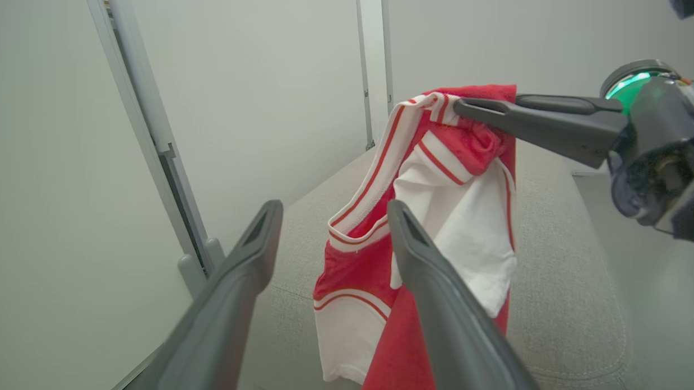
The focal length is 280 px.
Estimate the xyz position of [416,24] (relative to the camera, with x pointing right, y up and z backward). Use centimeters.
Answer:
(28.0, 68.1, -106.3)

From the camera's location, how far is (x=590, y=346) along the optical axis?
24.4cm

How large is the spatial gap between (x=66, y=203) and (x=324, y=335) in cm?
51.0

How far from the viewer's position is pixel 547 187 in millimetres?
489

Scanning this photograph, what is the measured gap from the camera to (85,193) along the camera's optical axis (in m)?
0.47

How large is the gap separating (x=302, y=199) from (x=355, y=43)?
3.224 ft

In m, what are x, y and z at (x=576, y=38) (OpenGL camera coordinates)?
(0.732, 0.499, -0.828)

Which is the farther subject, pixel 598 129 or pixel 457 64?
pixel 457 64

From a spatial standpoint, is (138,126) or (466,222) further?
(138,126)

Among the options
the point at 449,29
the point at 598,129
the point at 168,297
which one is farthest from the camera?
the point at 449,29

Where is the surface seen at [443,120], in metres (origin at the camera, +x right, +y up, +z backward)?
(0.062, 0.048, -0.174)

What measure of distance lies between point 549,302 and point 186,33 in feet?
2.63

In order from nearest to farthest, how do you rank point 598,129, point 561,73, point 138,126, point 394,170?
point 598,129 → point 394,170 → point 138,126 → point 561,73

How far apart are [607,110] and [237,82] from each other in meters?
0.78

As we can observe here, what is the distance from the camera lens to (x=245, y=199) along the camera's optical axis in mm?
797

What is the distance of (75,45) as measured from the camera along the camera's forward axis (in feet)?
1.40

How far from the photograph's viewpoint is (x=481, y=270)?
16.7 centimetres

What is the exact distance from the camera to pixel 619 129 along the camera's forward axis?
125 millimetres

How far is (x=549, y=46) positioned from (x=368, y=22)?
70.3 cm

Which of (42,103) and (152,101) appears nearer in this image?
(42,103)

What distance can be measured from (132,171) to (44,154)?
13.6 cm

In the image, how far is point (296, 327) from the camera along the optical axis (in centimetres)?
35.4

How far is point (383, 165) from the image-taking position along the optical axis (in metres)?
0.19
